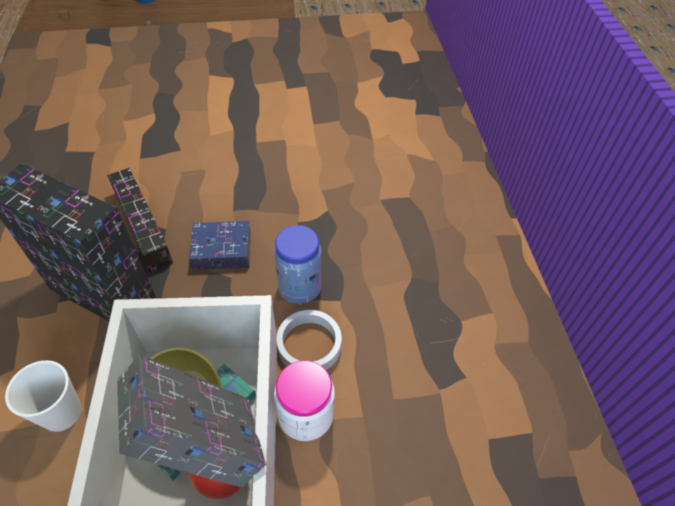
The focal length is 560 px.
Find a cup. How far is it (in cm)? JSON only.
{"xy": [42, 394], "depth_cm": 74.0}
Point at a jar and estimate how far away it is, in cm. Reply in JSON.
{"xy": [304, 400], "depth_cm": 66.9}
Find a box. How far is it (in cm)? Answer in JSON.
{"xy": [140, 220], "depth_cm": 89.5}
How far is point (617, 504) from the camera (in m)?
0.695
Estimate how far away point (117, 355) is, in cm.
68.7
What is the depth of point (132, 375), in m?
0.561
